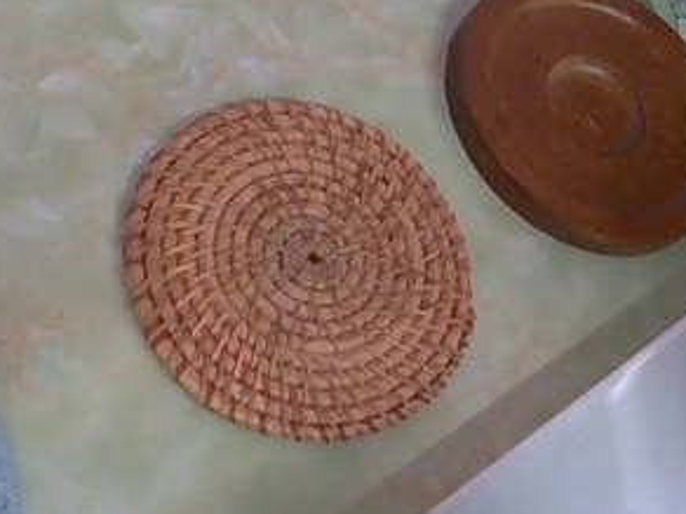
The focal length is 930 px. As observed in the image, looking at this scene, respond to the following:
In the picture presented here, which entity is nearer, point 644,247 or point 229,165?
point 229,165

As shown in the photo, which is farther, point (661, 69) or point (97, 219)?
point (661, 69)

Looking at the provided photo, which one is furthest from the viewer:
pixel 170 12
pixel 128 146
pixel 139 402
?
pixel 170 12

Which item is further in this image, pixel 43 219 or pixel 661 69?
pixel 661 69

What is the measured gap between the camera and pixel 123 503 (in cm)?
23.1

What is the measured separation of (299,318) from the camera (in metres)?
0.264

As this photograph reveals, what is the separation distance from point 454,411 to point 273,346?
5.9cm

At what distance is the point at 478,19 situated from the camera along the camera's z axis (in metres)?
0.325

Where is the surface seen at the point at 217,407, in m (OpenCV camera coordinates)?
(-0.034, 0.040, 0.245)

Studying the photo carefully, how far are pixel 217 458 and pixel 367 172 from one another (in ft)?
0.332

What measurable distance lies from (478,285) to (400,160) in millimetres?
46

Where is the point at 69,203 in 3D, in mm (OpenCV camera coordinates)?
(-78, -15, 256)

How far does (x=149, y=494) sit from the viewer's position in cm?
23.4

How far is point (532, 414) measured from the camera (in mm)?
286

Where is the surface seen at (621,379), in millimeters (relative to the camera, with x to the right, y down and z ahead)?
(85, 37, 293)

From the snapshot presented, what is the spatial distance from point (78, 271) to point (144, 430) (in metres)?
0.048

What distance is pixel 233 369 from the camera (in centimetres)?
25.0

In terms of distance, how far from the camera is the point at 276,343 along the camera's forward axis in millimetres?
258

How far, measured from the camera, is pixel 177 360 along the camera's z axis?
246 millimetres

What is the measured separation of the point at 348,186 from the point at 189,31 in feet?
0.237

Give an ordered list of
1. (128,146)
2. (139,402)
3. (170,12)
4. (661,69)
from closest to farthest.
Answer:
(139,402) → (128,146) → (170,12) → (661,69)

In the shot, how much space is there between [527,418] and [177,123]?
0.455 feet

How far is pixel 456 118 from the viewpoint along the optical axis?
1.036 ft
